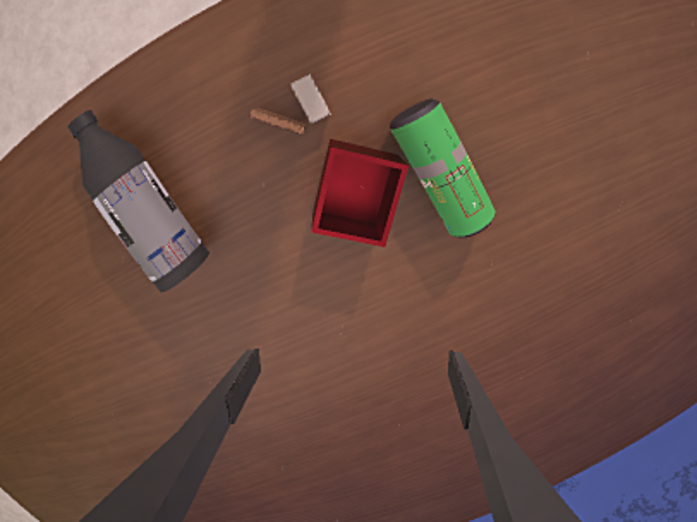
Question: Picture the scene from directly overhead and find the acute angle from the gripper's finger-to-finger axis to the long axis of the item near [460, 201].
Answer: 60 deg

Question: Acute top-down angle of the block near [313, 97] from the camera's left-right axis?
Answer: 63 deg

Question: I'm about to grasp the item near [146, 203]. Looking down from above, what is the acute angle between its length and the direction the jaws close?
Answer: 62 deg

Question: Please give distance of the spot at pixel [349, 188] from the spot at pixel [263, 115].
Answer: 114 millimeters

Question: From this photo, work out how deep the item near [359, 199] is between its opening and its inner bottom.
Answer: 51 millimeters

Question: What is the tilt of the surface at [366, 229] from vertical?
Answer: 2 deg

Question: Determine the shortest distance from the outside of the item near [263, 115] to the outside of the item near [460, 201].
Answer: 79 millimeters

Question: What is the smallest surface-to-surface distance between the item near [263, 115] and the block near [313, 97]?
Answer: 6 millimeters

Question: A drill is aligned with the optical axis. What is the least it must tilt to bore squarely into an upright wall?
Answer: 66 deg

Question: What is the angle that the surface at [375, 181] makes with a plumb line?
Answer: 89 deg

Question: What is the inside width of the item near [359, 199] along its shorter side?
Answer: 61 millimeters

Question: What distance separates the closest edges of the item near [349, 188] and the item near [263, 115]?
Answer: 27 millimeters

